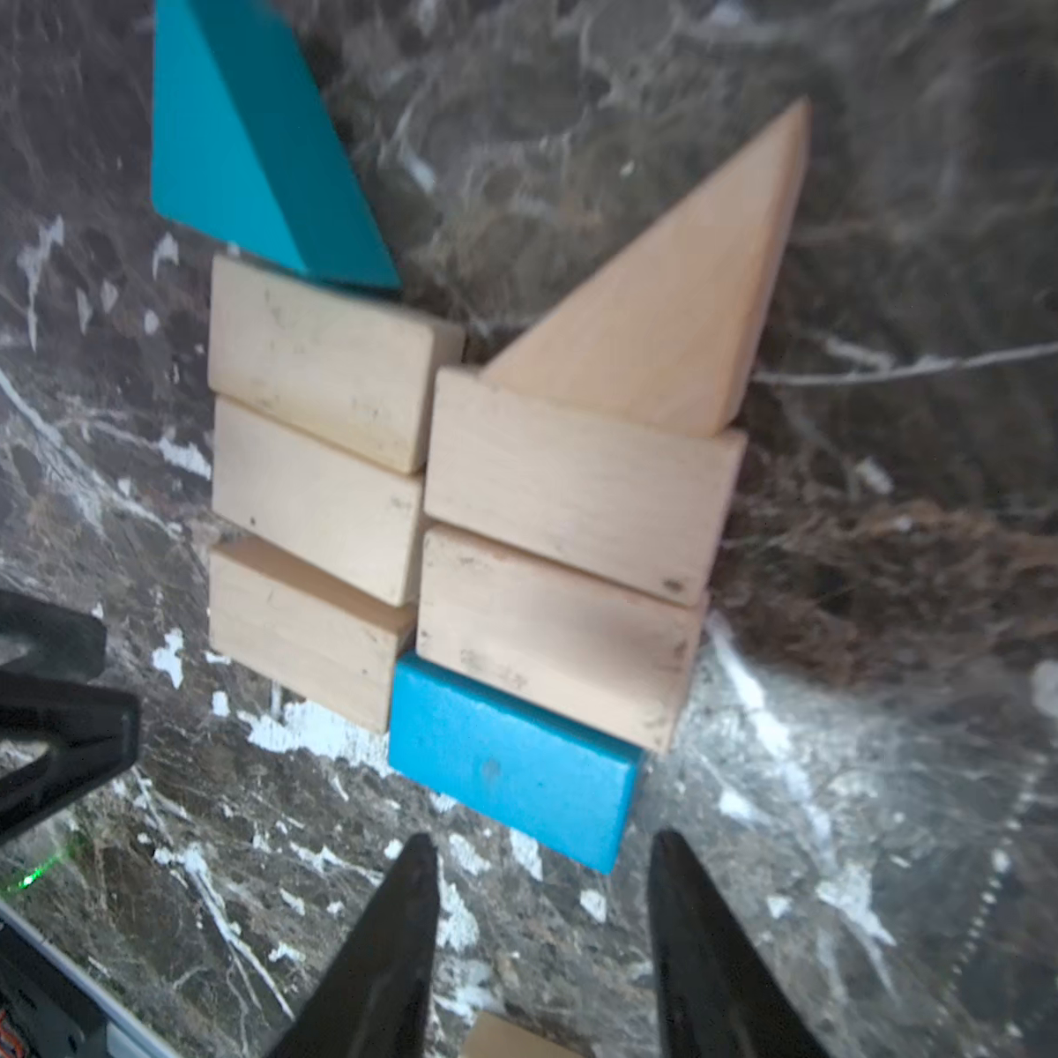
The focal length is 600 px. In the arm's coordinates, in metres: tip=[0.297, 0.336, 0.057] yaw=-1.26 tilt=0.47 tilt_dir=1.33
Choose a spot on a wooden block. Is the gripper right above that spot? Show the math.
Wooden block: at (433, 548)
Going straight down, the gripper lands at: (606, 756)
Offset right in the picture ~ -0.039 m
Offset up in the picture ~ 0.038 m
Picture right, in the arm's axes = (cos(yaw), sin(yaw)) = (cos(-1.26), sin(-1.26)) = (0.306, -0.952)
Picture up, in the arm's axes = (-sin(yaw), cos(yaw)) = (0.952, 0.306)
Move = offset right * picture right + offset up * picture up = -0.039 * (0.306, -0.952) + 0.038 * (0.952, 0.306) = (0.024, 0.049) m
Target = tip + move = (0.297, 0.336) + (0.024, 0.049) = (0.321, 0.385) m
Length of the move = sqrt(0.024**2 + 0.049**2) = 0.055 m
Lined up (within 0.02 m)? 0.055 >= 0.02, so no
